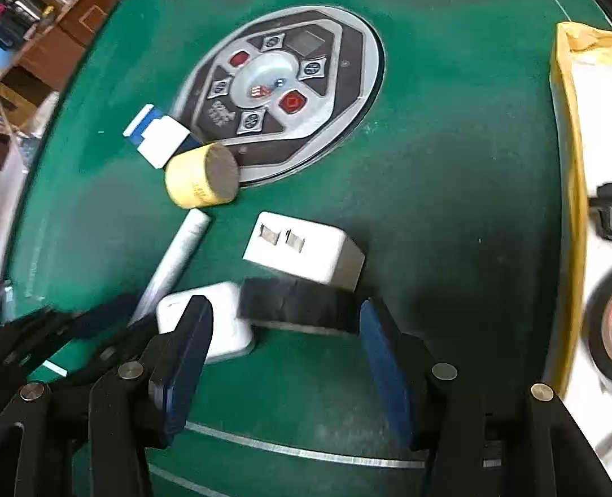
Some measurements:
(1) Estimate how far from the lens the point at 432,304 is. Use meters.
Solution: Approx. 0.163 meters.
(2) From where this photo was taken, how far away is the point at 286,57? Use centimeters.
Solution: Approx. 24.8 centimeters.
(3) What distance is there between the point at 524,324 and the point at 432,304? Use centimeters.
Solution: Approx. 4.9 centimeters.
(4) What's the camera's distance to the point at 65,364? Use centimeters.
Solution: Approx. 24.7 centimeters.
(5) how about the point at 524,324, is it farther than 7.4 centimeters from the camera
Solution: Yes.
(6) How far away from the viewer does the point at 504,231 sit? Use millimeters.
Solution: Approx. 158 millimeters.
